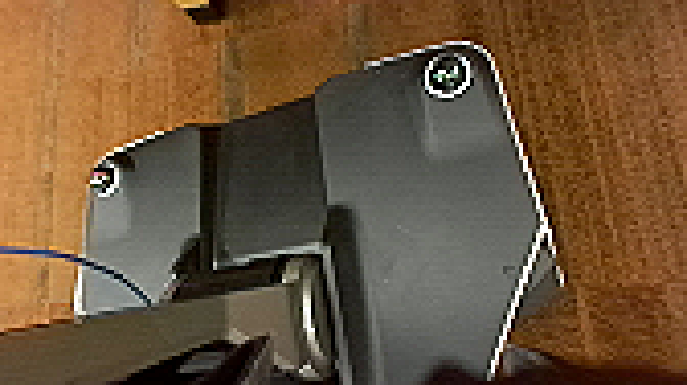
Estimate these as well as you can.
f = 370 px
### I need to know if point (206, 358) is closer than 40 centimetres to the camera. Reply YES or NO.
YES

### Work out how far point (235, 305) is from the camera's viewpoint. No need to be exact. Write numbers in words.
Twenty-eight centimetres

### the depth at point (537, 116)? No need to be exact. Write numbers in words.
Sixty-five centimetres

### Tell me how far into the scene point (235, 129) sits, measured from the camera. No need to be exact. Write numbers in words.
Fifty-nine centimetres

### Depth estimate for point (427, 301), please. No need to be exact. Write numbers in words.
Thirty-eight centimetres

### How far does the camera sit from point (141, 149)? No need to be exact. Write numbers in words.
Fifty-eight centimetres

